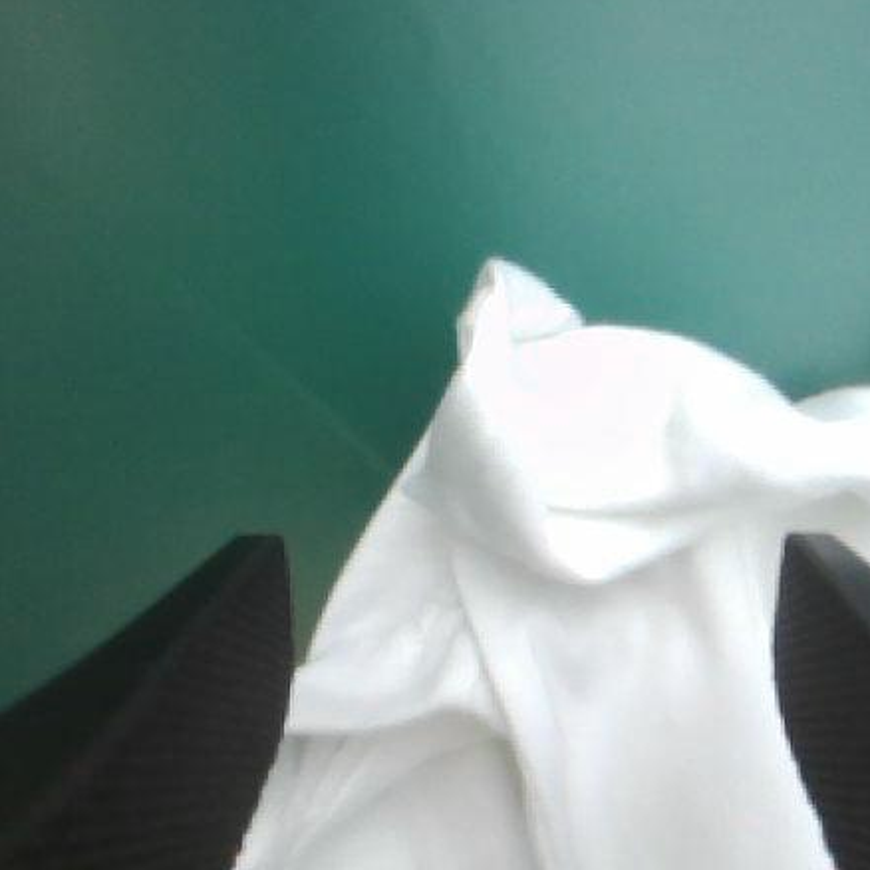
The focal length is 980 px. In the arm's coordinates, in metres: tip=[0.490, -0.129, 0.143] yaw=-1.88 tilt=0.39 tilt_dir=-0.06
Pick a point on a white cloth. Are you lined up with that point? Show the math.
White cloth: at (535, 676)
Where the gripper would land: (569, 528)
Offset right in the image ≈ -0.007 m
Offset up in the image ≈ -0.027 m
Image right, in the arm's axes = (cos(yaw), sin(yaw)) = (cos(-1.88), sin(-1.88)) = (-0.304, -0.953)
Image up, in the arm's axes = (-sin(yaw), cos(yaw)) = (0.953, -0.304)
Move = offset right × image right + offset up × image up = -0.007 × (-0.304, -0.953) + (-0.027) × (0.953, -0.304) = (-0.024, 0.015) m
Target = tip + move = (0.490, -0.129) + (-0.024, 0.015) = (0.466, -0.114) m
Length of the move = √((-0.024)² + 0.015²) = 0.028 m
Lined up (within 0.02 m)? 0.028 ≥ 0.02, so no
